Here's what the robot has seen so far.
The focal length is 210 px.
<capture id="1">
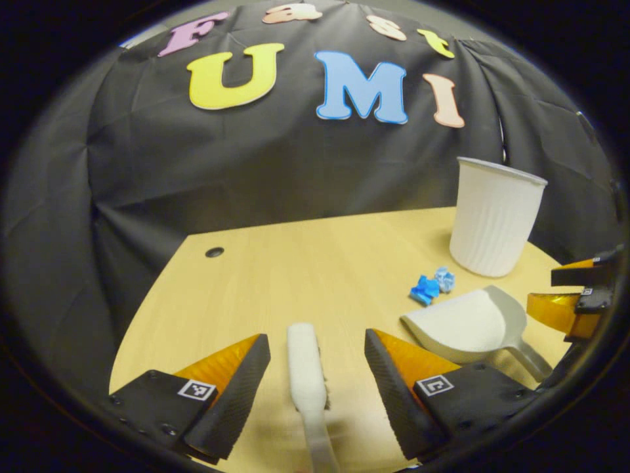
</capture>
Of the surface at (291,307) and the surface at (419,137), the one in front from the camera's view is the surface at (291,307).
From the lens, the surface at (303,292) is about 31.8 cm away.
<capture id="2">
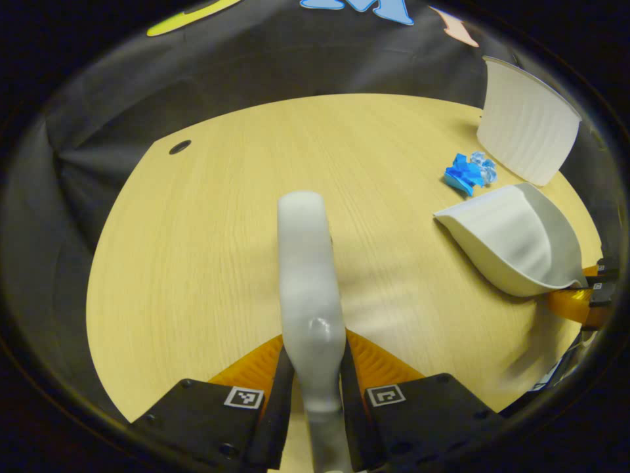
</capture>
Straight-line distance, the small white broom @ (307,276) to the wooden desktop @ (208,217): 16.8 cm.
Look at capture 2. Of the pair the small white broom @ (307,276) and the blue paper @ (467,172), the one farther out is the blue paper.
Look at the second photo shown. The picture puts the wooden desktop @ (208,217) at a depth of 22.1 cm.
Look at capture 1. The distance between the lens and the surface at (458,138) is 50.5 cm.
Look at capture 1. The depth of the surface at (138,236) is 45.0 cm.
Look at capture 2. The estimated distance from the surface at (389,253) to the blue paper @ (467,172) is 17.0 cm.
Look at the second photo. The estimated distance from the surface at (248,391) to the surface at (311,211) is 12.6 cm.
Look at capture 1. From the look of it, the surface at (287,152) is 44.0 cm from the camera.
